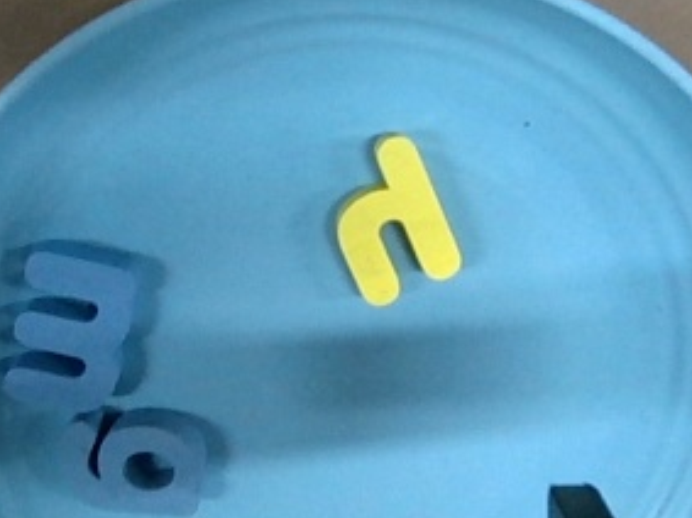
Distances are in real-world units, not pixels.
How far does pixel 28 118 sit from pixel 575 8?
0.351 ft

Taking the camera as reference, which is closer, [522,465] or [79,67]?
[79,67]

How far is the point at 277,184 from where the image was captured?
0.206 metres

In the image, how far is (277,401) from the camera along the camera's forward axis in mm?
225

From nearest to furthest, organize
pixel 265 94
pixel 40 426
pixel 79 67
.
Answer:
pixel 79 67 → pixel 265 94 → pixel 40 426

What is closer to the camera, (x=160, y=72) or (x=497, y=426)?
(x=160, y=72)

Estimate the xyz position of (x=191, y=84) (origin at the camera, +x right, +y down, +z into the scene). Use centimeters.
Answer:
(-3.2, -3.6, 19.4)

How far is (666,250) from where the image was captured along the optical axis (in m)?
0.213

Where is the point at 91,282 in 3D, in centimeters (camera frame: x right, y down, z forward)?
(-5.4, 0.5, 20.3)

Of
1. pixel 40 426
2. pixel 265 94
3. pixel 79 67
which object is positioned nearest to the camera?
pixel 79 67

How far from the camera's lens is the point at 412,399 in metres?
0.226

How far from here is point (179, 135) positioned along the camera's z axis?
0.654ft

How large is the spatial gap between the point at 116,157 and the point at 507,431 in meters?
0.111

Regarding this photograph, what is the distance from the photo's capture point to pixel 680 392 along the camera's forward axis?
22.5 cm

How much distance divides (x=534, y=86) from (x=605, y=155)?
0.073 ft

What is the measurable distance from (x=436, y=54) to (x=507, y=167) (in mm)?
30

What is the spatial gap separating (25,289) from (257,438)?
6.4 cm

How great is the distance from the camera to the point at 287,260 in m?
0.212

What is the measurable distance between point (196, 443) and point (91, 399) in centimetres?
2.6

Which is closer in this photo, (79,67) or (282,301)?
(79,67)

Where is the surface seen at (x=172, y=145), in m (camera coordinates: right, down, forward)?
(-0.037, -0.024, 0.200)

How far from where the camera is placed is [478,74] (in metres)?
0.198

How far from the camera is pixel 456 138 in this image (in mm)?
204
